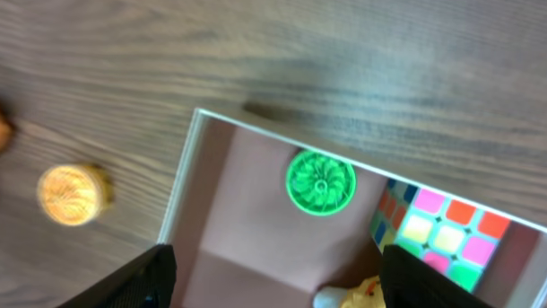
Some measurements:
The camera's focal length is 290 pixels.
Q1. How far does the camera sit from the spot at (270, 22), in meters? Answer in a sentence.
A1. From the lens, the spot at (270, 22) is about 0.227 m away.

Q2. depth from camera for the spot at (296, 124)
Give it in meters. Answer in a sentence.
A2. From the lens, the spot at (296, 124) is about 0.234 m away.

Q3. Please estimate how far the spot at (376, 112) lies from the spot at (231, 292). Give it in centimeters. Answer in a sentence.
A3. The direct distance between the spot at (376, 112) and the spot at (231, 292) works out to 19.8 cm.

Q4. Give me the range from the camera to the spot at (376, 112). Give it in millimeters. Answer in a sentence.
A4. The z-distance from the camera to the spot at (376, 112) is 226 mm.

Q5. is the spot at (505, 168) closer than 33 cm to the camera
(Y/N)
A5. Y.

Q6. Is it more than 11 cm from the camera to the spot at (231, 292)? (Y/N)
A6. Y.

